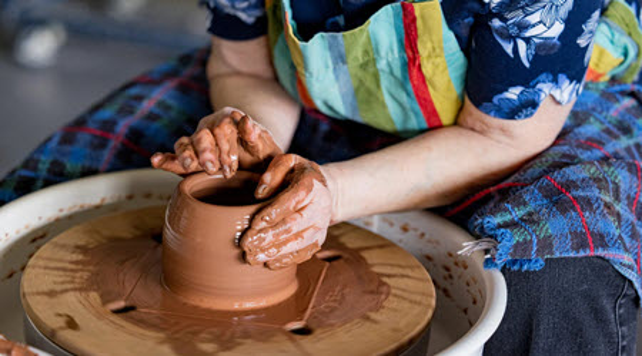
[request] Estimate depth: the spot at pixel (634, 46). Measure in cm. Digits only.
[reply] 132.6
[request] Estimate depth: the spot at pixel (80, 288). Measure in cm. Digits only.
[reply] 111.6
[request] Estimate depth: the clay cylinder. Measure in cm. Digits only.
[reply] 108.2
